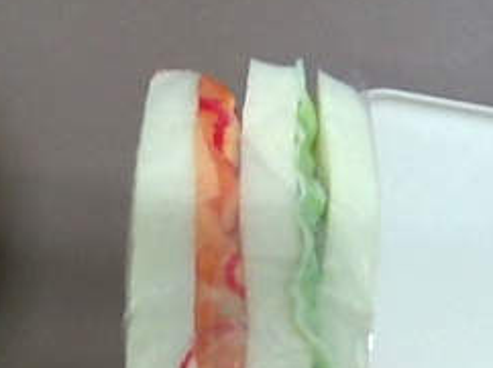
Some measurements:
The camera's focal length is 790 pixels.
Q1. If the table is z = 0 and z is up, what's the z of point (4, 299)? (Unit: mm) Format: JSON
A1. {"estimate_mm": 0}

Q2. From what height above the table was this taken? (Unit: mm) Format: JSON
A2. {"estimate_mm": 467}

